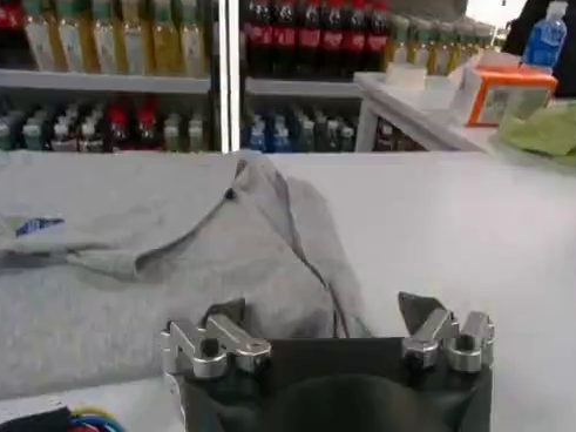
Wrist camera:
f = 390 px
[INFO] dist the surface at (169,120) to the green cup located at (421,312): not in the image
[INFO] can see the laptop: no
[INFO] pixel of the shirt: (112,236)
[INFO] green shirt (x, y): not visible
